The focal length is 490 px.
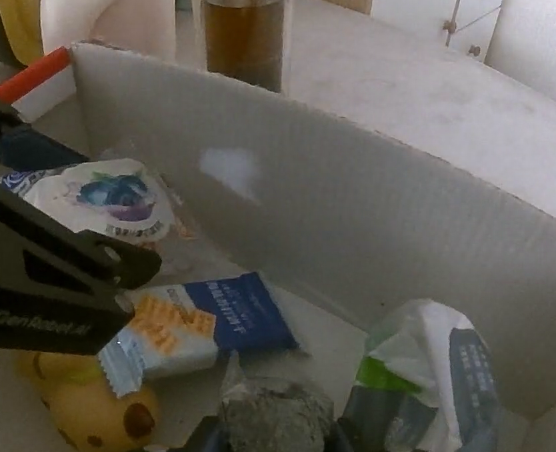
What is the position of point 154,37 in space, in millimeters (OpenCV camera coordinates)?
(-85, -136, 330)

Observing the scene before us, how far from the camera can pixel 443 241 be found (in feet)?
0.563

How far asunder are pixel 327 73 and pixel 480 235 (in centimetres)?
27.3

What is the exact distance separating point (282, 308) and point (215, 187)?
0.210 feet

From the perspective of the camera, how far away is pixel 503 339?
0.586ft

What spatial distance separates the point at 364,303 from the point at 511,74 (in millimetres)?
933

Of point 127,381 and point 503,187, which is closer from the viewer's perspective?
point 127,381

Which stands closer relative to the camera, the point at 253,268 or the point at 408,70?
the point at 253,268

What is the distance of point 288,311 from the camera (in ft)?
0.758

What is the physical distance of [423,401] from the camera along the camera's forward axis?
13.8 cm

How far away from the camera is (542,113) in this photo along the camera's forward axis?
1.253 feet

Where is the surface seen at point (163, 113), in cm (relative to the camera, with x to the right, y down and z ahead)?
(-4.9, -5.0, 21.0)

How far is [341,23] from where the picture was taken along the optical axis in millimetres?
462

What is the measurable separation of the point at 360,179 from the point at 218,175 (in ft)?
0.219

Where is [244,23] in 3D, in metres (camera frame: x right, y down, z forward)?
(-0.020, -0.123, 0.286)

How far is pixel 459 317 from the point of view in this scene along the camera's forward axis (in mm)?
147

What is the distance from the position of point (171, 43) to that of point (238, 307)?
23.7 cm

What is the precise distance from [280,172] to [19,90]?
12.4 centimetres

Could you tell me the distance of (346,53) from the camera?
16.65 inches

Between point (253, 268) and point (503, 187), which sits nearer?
point (253, 268)

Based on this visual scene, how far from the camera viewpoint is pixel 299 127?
179mm

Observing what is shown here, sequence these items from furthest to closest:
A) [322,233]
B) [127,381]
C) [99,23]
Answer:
[99,23], [322,233], [127,381]

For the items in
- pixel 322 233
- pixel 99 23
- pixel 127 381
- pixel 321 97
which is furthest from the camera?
pixel 321 97
